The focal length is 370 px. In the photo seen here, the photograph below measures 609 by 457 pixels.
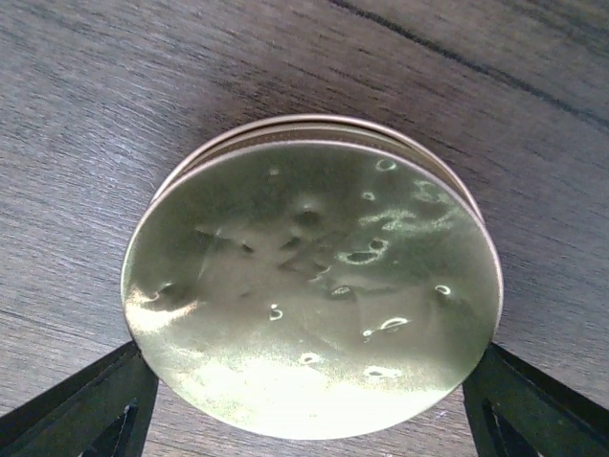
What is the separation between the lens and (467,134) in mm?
74

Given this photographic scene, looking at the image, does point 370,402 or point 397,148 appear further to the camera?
point 370,402

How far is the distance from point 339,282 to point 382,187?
0.02 meters

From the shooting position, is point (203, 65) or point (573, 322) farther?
point (573, 322)

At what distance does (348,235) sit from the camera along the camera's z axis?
0.07m

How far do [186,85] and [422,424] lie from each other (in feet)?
0.38

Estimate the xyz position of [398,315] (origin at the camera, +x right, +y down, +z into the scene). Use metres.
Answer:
(0.020, 0.019, 0.080)

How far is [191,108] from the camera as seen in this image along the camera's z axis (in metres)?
0.07

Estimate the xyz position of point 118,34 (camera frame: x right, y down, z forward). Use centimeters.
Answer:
(-3.4, -3.5, 6.7)

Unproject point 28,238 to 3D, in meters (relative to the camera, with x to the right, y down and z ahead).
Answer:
(-0.065, 0.002, 0.087)

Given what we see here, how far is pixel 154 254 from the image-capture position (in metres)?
0.07

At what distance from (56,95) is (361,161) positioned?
60 mm

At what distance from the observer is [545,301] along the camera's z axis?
0.09m

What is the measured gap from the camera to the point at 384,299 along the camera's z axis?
0.257ft

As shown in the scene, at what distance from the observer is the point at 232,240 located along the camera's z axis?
0.242 ft

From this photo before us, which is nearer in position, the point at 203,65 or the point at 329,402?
the point at 203,65

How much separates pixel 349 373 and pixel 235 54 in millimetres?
71

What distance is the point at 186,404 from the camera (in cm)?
11.3

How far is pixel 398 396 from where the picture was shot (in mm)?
88

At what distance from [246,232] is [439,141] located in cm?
4.3
